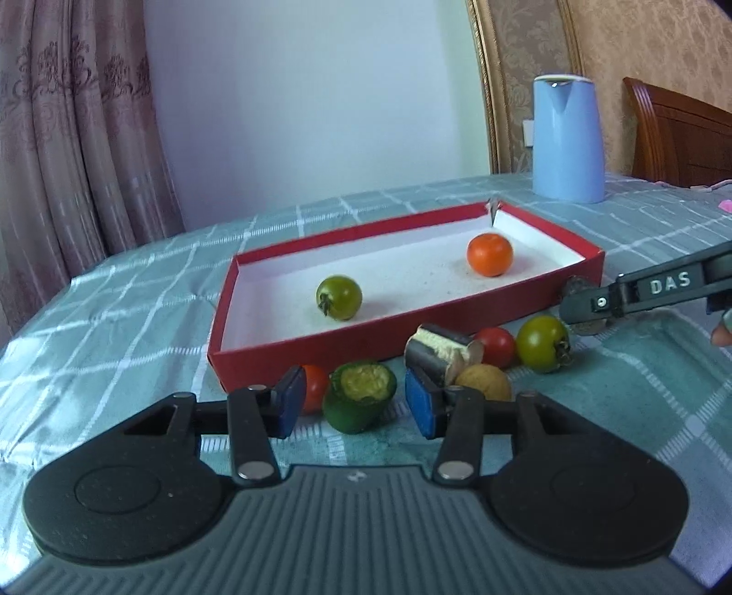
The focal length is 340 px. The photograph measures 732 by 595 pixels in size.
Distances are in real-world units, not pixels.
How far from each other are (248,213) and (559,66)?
128.3 centimetres

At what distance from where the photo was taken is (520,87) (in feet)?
2.90

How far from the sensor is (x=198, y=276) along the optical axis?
40.6cm

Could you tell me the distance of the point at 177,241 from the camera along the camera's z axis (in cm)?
60.3

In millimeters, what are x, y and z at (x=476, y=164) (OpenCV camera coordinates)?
(426, -450, 1108)

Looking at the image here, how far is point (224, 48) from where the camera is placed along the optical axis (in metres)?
0.96

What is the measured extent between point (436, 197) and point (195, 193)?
1.05 metres

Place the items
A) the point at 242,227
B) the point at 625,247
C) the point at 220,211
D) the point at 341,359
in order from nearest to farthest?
the point at 341,359 → the point at 625,247 → the point at 242,227 → the point at 220,211

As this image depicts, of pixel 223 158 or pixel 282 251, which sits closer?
pixel 282 251

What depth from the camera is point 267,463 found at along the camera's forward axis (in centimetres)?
6.4

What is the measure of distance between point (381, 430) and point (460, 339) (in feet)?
0.21

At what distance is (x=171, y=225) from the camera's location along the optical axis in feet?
4.10

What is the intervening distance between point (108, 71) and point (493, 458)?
146.1 centimetres

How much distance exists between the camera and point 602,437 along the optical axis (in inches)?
2.37

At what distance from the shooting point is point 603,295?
15.2 cm

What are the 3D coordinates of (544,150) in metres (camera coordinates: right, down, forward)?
(0.337, -0.253, 0.511)

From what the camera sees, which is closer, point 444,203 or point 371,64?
point 444,203

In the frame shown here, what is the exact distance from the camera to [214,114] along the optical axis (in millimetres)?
1083

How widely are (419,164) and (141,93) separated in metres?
1.15

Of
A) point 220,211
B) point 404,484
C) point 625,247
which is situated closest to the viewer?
point 404,484

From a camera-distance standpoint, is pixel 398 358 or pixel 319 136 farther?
pixel 319 136

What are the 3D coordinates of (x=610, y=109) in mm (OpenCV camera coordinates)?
(956, -683, 879)

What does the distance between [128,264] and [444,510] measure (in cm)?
64.0
